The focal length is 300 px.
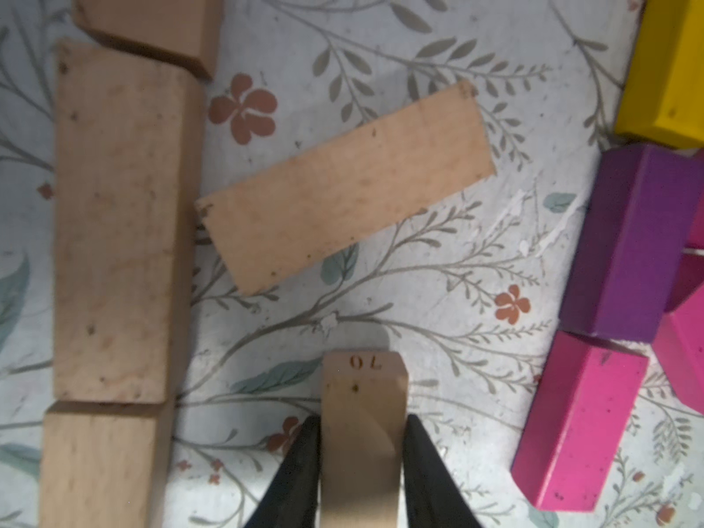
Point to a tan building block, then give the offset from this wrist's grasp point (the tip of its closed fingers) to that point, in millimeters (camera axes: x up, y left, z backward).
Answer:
(360, 393), offset (17, 0, 15)

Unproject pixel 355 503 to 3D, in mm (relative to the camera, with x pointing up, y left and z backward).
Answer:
(-66, -1, -87)

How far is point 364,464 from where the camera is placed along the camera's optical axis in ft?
0.28

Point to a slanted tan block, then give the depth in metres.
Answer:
[343, 187], 0.075 metres

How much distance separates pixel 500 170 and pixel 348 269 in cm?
5.8

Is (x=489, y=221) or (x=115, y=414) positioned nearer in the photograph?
(x=115, y=414)

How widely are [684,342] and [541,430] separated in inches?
2.32

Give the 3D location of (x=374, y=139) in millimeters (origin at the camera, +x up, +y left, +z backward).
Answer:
(29, -6, -73)

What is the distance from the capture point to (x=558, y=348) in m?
0.11

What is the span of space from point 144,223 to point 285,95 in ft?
0.15

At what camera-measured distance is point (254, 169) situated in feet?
0.27

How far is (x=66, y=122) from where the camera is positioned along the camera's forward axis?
0.06m

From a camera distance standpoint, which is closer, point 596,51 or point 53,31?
point 53,31

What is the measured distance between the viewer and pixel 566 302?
0.10 metres

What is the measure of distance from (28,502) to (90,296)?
0.07 m

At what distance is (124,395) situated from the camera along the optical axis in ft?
0.25

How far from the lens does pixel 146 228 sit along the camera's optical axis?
69 mm

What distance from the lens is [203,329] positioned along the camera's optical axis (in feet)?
0.29

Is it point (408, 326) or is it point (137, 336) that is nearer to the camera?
point (137, 336)
